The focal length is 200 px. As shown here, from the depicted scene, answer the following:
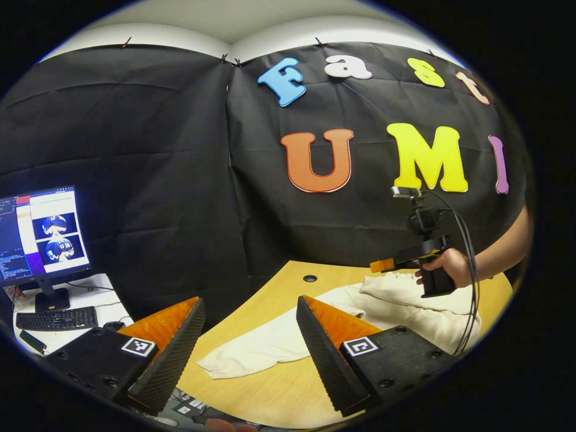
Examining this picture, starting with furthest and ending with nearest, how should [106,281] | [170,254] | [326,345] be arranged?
[170,254]
[106,281]
[326,345]

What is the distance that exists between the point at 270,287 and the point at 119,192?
70.3cm

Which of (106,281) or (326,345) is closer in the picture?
(326,345)

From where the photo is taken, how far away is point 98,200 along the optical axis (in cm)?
45.3

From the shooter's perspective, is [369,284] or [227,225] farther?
[227,225]

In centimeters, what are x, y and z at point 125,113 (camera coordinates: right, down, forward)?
(-64.5, -50.5, 46.8)

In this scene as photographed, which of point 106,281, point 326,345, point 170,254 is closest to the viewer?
point 326,345

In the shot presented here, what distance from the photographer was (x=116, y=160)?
1.607 feet

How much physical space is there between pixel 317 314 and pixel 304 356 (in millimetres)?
313

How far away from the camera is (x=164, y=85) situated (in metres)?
0.560

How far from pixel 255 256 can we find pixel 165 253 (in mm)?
424

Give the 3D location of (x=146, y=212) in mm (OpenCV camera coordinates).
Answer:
(-557, -18, 612)

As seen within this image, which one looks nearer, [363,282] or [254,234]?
[363,282]

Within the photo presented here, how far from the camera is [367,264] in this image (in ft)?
2.353

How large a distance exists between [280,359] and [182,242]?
64.5 cm

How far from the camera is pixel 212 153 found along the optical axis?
0.783 metres

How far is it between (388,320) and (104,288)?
2.975ft

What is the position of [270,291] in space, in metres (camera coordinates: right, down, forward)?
(-0.049, 0.273, 0.569)

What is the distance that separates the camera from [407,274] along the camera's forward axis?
579 mm

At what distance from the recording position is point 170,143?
0.652m

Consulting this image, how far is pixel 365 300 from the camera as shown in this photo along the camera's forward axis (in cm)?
48.4

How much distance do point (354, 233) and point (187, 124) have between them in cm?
88.9

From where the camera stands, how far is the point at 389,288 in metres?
0.501
